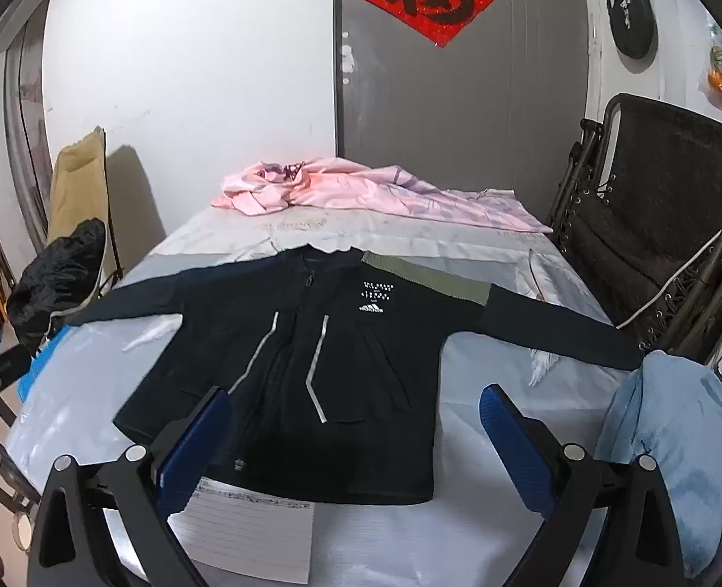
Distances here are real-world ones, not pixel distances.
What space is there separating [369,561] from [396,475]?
3.55 inches

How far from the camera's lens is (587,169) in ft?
2.137

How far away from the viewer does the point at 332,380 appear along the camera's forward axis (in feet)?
1.116

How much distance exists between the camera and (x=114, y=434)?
10.42 inches

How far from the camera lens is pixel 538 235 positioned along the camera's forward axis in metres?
0.690

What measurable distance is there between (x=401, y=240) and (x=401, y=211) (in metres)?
0.136

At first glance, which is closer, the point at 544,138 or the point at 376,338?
the point at 376,338

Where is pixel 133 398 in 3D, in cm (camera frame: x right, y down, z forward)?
(-27.7, 12.5, 27.9)

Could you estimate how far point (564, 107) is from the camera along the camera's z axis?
67.7cm

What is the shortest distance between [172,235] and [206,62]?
1.981 ft

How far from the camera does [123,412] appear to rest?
256mm

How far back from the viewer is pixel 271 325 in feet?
1.352

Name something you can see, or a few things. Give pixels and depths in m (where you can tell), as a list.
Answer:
- small black zip jacket (301,376): 0.342 m
- dark folding chair (662,242)
- lined paper sheet (252,535): 0.200 m

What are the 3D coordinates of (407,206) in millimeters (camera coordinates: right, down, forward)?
(117, -222, 751)

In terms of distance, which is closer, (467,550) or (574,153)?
(467,550)

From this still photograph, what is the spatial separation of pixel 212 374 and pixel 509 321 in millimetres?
427

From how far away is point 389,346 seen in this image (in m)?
0.387

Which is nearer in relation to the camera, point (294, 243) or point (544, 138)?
point (294, 243)
